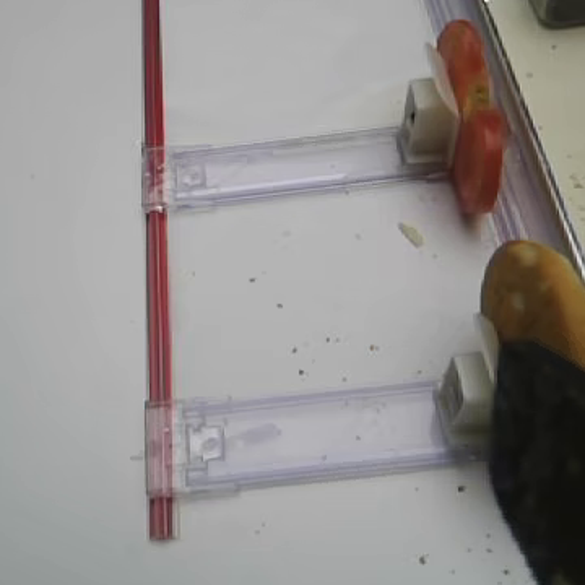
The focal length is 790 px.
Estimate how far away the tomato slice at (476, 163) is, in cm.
34.3
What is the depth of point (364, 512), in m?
0.311
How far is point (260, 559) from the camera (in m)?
0.306
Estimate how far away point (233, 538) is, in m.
0.311
